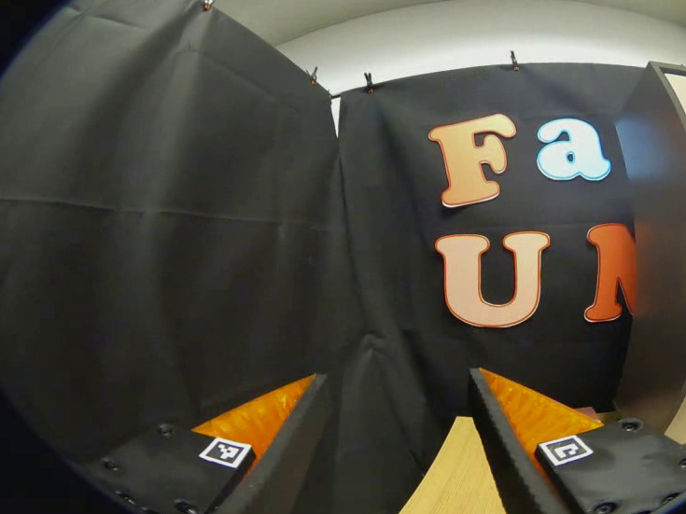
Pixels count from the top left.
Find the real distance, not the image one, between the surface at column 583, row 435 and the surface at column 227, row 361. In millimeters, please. That's roughly 547 mm.
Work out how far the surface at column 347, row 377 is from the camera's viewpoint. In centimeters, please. Roughly 77.5 cm.
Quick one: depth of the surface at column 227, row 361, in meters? Looks like 0.493 m.
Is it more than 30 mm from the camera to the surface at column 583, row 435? yes
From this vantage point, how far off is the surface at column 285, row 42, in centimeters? Close to 156.6 cm.
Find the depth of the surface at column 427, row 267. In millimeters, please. That's 869 mm.
